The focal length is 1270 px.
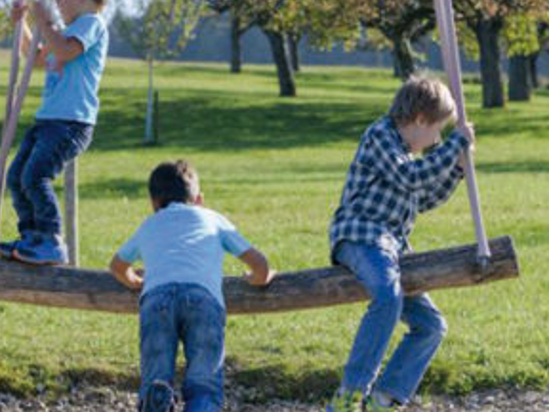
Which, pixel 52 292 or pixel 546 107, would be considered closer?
pixel 52 292

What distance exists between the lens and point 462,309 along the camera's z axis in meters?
11.9

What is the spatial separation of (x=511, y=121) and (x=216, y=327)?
38685 millimetres

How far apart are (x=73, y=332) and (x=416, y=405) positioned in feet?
10.5

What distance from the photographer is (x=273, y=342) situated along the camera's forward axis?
34.3ft

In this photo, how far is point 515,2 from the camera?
32152mm

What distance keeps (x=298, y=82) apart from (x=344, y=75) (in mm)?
11636

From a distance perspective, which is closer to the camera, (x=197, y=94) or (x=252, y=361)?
(x=252, y=361)

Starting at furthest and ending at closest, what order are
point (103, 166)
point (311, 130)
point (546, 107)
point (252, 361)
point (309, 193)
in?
point (546, 107), point (311, 130), point (103, 166), point (309, 193), point (252, 361)

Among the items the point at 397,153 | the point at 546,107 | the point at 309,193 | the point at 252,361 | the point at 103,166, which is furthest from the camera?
the point at 546,107

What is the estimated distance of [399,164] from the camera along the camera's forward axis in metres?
6.80

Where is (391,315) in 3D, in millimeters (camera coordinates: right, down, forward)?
(640, 598, 6953)

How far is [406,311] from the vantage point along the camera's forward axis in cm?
748

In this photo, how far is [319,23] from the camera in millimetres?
37097

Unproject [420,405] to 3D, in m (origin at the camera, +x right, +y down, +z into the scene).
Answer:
(1.05, 1.44, 9.20)

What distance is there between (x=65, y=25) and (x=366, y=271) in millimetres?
2538

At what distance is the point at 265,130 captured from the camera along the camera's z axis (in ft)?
139

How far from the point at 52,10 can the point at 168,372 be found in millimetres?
2472

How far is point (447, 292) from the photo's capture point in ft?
41.8

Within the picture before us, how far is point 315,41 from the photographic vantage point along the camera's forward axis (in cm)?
4512

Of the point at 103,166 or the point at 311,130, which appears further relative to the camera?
the point at 311,130

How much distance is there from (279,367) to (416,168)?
3.38 m

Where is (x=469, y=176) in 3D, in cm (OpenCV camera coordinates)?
(99, -15, 645)
